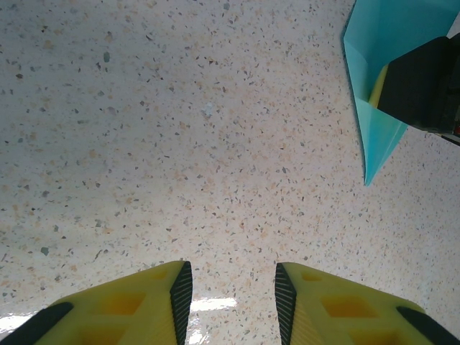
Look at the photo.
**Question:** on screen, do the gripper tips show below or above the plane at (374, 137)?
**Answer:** below

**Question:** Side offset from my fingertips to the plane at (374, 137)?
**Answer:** right: 124mm

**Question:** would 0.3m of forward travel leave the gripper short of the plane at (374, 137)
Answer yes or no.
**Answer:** no

